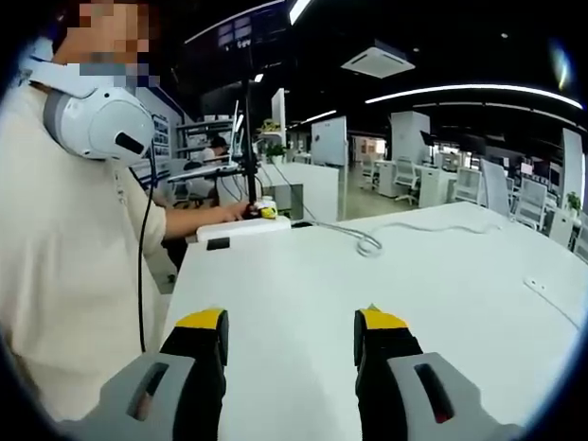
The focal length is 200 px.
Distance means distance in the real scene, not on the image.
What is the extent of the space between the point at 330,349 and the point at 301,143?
5.401 m

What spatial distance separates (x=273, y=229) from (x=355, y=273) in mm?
234

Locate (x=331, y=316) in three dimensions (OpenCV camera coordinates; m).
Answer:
(0.044, 0.111, 0.209)

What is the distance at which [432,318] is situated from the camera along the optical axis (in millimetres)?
180

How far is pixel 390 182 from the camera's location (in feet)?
12.432

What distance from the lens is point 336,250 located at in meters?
0.364

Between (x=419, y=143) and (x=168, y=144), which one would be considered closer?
(x=168, y=144)

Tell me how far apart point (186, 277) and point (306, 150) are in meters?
5.230

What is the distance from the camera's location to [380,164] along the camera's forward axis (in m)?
3.953

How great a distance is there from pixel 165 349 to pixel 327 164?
2.666 meters

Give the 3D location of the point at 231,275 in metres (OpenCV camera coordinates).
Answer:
(-0.096, 0.086, 0.290)

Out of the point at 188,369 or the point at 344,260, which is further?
the point at 344,260

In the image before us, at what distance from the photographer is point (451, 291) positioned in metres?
0.216

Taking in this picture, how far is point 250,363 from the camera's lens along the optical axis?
0.149 meters

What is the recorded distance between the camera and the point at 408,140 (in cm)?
478.6

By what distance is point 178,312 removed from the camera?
0.204 metres

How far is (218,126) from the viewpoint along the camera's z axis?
4.454m

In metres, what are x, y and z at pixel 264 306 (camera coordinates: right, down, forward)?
(-0.036, 0.106, 0.229)

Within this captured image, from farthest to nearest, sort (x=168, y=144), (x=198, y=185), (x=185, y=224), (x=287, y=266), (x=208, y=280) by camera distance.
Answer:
(x=168, y=144)
(x=198, y=185)
(x=185, y=224)
(x=287, y=266)
(x=208, y=280)

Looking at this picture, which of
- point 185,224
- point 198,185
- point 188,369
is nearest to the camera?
point 188,369

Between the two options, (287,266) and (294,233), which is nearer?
(287,266)

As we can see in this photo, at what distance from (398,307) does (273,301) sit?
0.160m

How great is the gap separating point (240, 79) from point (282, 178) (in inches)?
49.94
